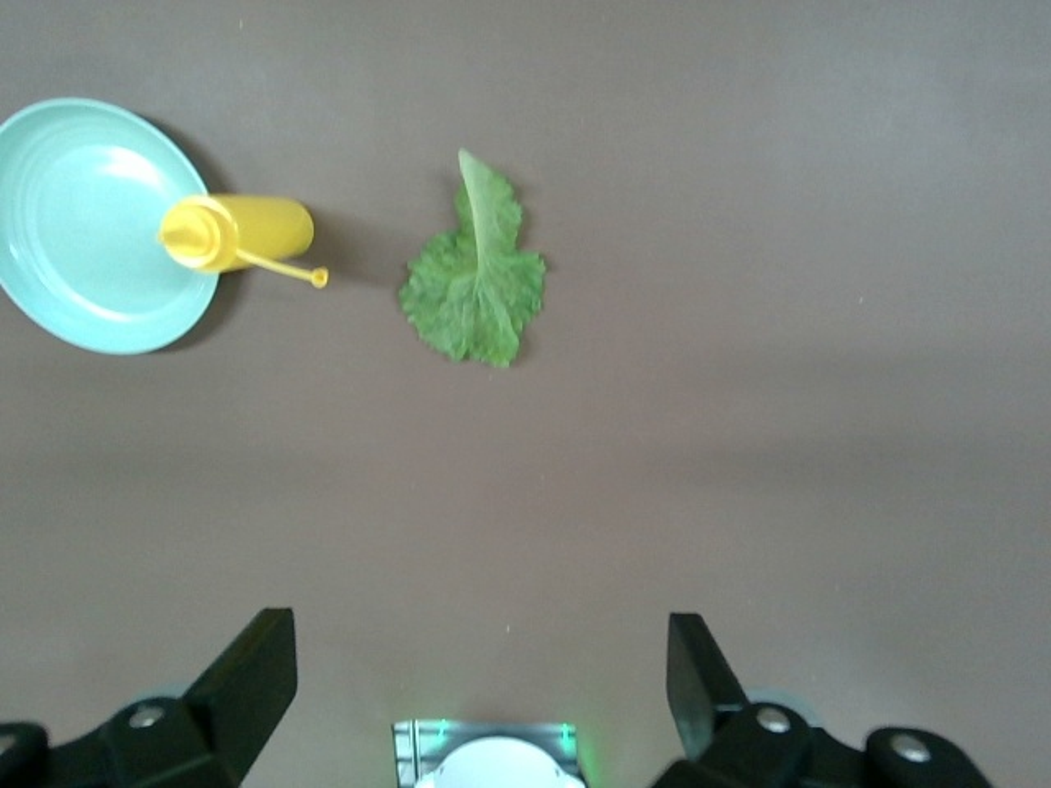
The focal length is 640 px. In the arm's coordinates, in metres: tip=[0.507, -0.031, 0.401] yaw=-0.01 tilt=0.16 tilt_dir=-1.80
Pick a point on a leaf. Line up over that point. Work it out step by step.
Leaf: pixel (472, 294)
Spot straight below the gripper: (527, 341)
Error right in the picture: about -0.045 m
Error up in the picture: about 0.044 m
Picture right, in the arm's axes = (cos(yaw), sin(yaw)) = (cos(-0.01), sin(-0.01)) = (1.000, -0.010)
Picture up, in the arm's axes = (-sin(yaw), cos(yaw)) = (0.010, 1.000)
Move = error right * picture right + error up * picture up = -0.045 * (1.000, -0.010) + 0.044 * (0.010, 1.000) = (-0.045, 0.044) m
Goal = tip + move = (0.507, -0.031) + (-0.045, 0.044) = (0.462, 0.013) m
Distance to move = sqrt((-0.045)^2 + 0.044^2) = 0.063 m
Lined up to begin with (within 0.02 m)? 0.063 >= 0.02, so no
